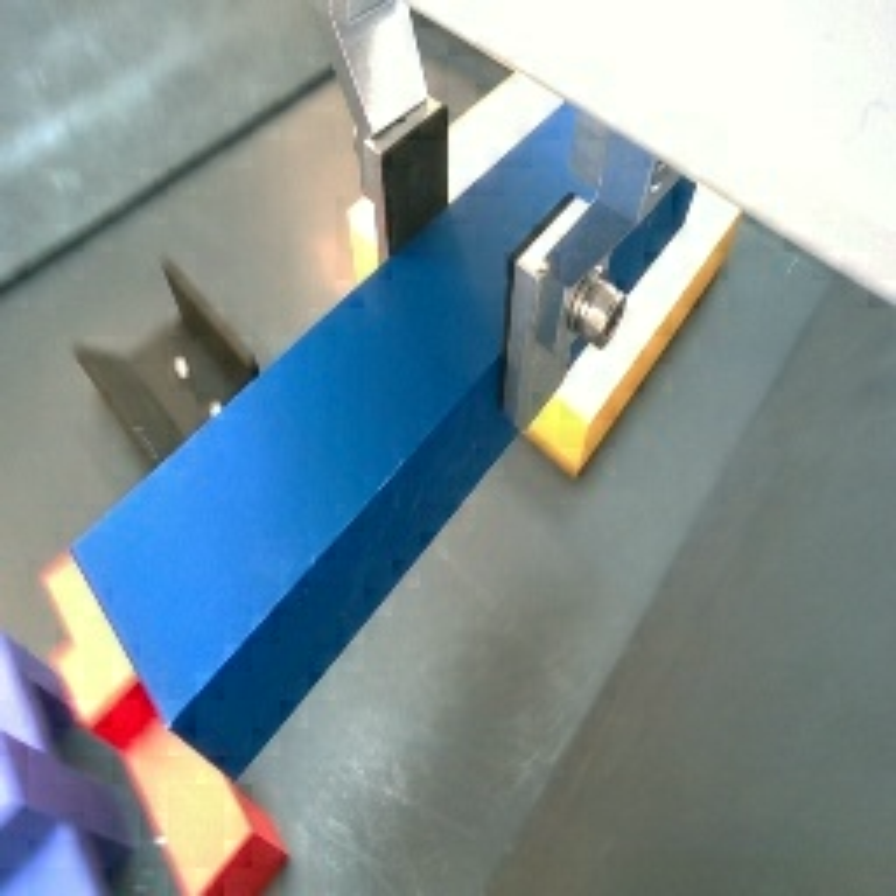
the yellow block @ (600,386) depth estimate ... 354 mm.
